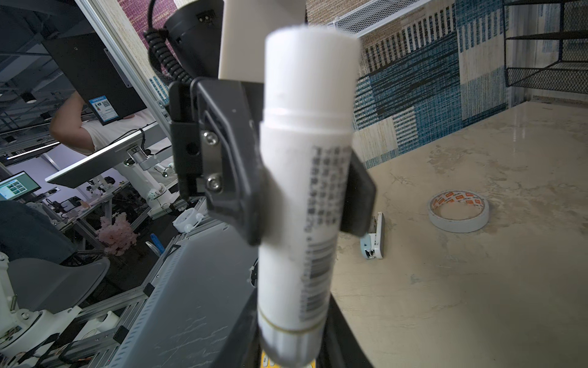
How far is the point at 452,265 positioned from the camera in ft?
1.096

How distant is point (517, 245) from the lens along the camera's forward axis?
31.6 centimetres

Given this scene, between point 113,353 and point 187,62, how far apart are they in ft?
2.190

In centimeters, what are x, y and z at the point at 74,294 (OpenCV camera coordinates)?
(-107.5, 52.8, 102.9)

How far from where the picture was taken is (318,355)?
0.235ft

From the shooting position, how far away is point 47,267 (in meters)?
1.154

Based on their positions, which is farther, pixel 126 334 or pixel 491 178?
pixel 126 334

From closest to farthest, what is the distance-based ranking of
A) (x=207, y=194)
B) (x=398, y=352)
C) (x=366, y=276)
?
(x=207, y=194) < (x=398, y=352) < (x=366, y=276)

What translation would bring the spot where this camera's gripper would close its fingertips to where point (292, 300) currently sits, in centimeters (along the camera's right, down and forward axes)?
(0.1, -1.9, -3.6)

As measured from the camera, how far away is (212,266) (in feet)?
1.972

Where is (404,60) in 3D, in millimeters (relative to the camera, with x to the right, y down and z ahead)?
(330, -329, 602)

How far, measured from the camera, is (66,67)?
600mm

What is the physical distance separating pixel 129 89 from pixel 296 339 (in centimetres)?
90.8

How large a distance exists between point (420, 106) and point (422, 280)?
52.8cm

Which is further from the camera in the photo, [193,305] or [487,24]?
[487,24]

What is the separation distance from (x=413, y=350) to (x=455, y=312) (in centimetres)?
7.7

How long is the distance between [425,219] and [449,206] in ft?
0.177

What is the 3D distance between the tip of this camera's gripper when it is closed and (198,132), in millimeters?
93

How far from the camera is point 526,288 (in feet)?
0.894

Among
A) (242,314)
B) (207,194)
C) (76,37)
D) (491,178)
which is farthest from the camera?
(76,37)

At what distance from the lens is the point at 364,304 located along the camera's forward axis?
0.343 m

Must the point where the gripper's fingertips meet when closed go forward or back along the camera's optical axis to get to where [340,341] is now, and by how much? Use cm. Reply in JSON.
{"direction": "back", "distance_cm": 3.1}

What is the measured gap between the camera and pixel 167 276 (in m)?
0.658

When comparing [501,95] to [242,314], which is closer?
[242,314]

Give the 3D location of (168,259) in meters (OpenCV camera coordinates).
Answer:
(-0.438, 0.263, 0.745)

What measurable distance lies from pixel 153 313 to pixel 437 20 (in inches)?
41.64

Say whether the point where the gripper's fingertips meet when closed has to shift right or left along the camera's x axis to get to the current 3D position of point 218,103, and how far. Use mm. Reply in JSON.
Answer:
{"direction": "left", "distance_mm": 27}
